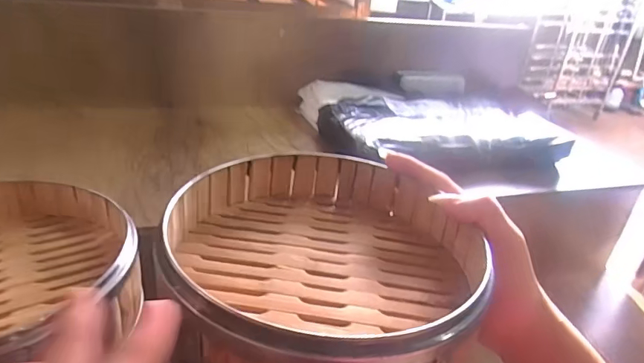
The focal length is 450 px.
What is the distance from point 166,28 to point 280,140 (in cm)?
30.4

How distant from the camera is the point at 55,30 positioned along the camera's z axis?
74.1cm

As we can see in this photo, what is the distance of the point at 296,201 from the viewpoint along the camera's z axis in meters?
0.390

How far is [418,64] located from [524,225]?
482 mm

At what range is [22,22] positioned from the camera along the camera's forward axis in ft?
2.330

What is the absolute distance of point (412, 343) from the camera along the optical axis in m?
0.213

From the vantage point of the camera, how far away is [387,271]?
315 mm

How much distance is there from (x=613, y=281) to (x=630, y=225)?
0.110 metres

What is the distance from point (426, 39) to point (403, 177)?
79.9 cm

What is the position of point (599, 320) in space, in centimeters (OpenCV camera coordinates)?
(48.4, 24.2, 79.0)

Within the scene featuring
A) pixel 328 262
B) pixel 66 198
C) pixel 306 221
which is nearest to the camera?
pixel 328 262

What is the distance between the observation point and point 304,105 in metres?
0.848

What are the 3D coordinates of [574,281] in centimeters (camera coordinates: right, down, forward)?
(45.1, 17.9, 80.8)

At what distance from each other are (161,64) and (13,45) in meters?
0.224

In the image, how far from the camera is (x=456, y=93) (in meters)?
0.990

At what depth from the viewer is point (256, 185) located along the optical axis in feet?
1.250

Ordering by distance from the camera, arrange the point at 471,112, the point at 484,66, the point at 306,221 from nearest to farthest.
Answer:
the point at 306,221 < the point at 471,112 < the point at 484,66

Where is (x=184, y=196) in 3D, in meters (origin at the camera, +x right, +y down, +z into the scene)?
(-0.094, 0.010, 0.310)

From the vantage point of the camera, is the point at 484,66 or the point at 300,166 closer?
the point at 300,166

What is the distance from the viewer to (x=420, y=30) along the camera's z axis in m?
1.057

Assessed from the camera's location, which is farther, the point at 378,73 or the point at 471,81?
the point at 471,81

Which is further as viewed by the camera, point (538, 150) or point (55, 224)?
point (538, 150)

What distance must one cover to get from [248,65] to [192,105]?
13.1cm
